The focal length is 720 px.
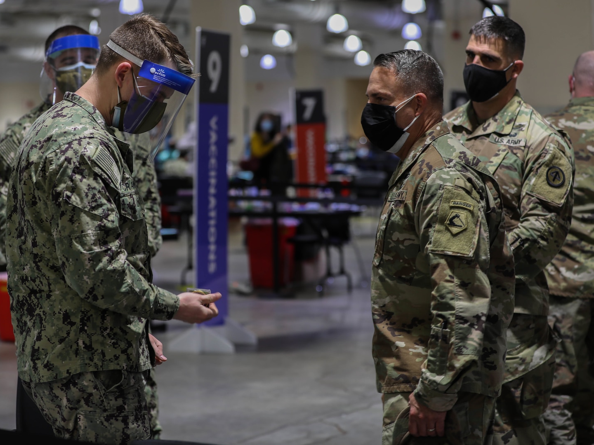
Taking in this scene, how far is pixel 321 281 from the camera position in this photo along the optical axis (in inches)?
305

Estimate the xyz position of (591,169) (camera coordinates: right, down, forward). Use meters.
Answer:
(1.19, -0.21, 2.92)

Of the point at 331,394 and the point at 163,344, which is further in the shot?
the point at 163,344

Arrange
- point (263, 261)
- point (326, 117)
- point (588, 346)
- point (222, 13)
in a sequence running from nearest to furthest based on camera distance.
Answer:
point (588, 346) < point (263, 261) < point (222, 13) < point (326, 117)

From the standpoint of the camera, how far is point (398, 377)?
1840 millimetres

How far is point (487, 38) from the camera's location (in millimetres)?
2611

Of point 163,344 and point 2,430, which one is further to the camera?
point 163,344

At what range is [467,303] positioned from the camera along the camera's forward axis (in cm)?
169

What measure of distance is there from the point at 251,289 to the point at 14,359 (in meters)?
3.00

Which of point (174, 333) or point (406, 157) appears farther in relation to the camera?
point (174, 333)

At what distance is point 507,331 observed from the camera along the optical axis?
2.25m

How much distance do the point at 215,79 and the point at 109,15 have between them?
370 inches

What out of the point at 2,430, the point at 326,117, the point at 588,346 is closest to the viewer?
the point at 2,430

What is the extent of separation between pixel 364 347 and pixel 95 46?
3304mm

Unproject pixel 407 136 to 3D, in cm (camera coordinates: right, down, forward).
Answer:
(30, -23, 194)

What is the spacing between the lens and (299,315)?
6502 millimetres

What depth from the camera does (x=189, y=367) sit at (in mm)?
4862

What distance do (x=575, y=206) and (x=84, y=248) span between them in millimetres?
2139

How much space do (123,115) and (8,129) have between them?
1.39 metres

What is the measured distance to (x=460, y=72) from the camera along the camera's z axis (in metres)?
15.0

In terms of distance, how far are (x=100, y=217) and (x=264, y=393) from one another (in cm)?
291

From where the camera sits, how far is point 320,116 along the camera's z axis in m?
9.23

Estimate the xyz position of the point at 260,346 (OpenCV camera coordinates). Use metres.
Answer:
(-0.28, 0.94, 5.43)
